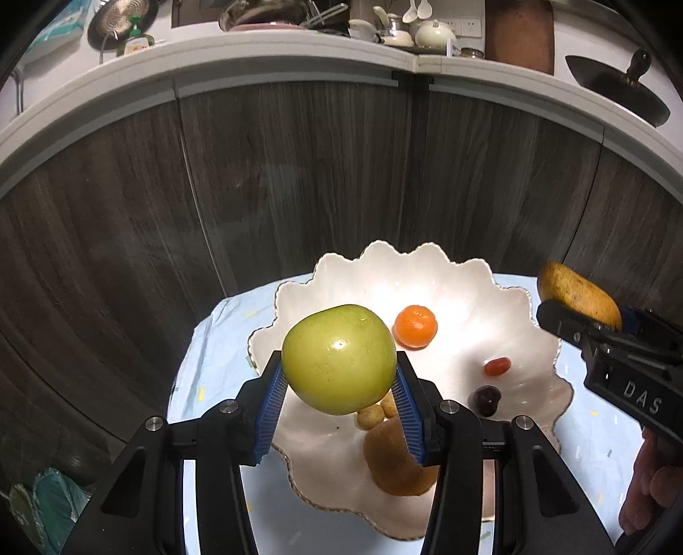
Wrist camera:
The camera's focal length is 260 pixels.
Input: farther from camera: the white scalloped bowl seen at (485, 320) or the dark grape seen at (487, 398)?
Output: white scalloped bowl
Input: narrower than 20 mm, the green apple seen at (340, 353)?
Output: No
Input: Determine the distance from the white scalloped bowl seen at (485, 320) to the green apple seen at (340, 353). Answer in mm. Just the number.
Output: 239
